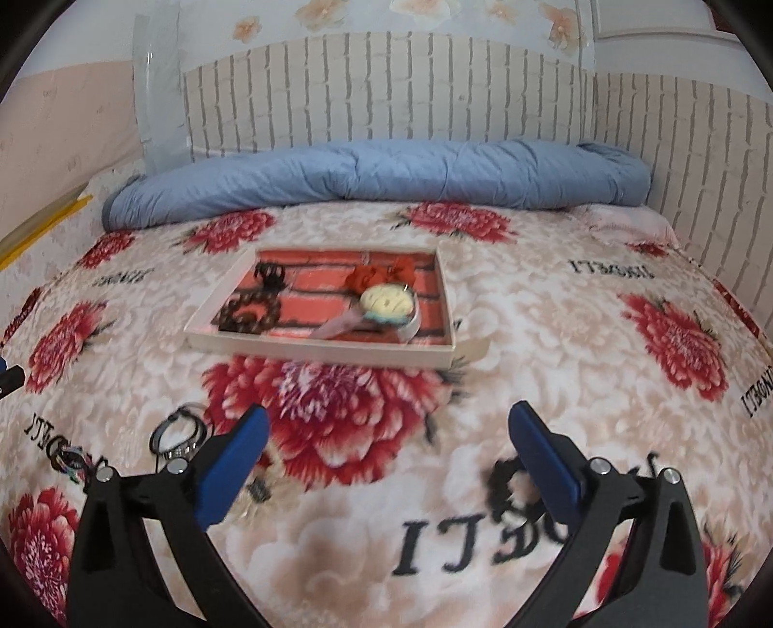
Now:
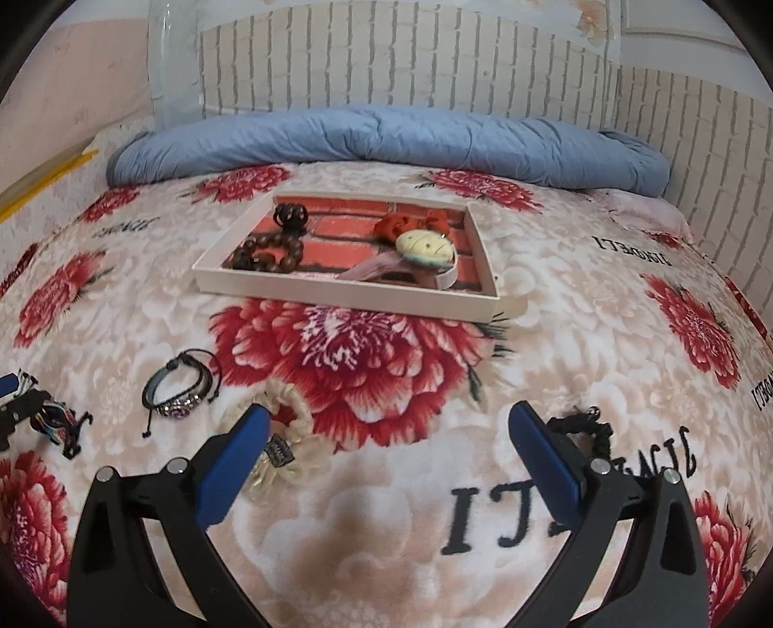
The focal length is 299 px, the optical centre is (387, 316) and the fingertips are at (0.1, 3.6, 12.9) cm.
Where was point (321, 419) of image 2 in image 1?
[295, 464]
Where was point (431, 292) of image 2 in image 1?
[389, 349]
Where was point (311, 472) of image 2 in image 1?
[285, 507]
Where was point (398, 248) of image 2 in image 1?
[361, 305]
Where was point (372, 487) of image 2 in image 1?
[336, 519]
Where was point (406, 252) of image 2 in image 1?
[367, 310]
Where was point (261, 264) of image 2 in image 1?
[244, 324]
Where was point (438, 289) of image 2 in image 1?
[400, 342]
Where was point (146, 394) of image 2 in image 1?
[152, 442]
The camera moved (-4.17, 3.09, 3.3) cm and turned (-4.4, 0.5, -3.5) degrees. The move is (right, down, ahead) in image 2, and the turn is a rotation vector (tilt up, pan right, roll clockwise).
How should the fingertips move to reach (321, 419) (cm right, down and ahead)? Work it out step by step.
In image 1: (295, 464)
Lens distortion: too large to triangulate
Estimated depth ~ 20.6 cm
Right of the camera ~ -4.8 cm
Down from the camera ~ 7.5 cm
From the fingertips = (right, down, depth) - fingertips = (-4.8, 7.5, 20.6) - (0.1, 3.6, 12.9) = (-4.9, 3.9, 7.7) cm
Would closing now pinch that exact spot? no
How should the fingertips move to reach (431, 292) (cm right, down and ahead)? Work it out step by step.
In image 1: (389, 349)
Lens distortion: small
Corrected for the turn = (389, 349) rotated by (4.4, -0.5, 3.5) degrees = (385, 326)
Parallax in x = 385 - 431 = -46 px
Pixels from centre = 385 - 387 = -2 px
Depth = (focal length * move right - pixels from centre * move ahead) / parallax = (299 * (-4.17) - (-2) * 3.3) / (-46) = (-1246.83 - (-6.6)) / (-46) = -1240.23 / (-46) = 27.0 cm
Right of the camera = (x - centre x) * depth / focal length = (431 - 387) * 27.0 / 299 = 4.0 cm
Down from the camera = (y - centre y) * depth / focal length = (292 - 316) * 27.0 / 299 = -2.2 cm
From the fingertips = (right, down, depth) - fingertips = (4.0, -2.2, 27.0) - (0.1, 3.6, 12.9) = (3.9, -5.8, 14.1) cm
Would closing now pinch that exact spot? no
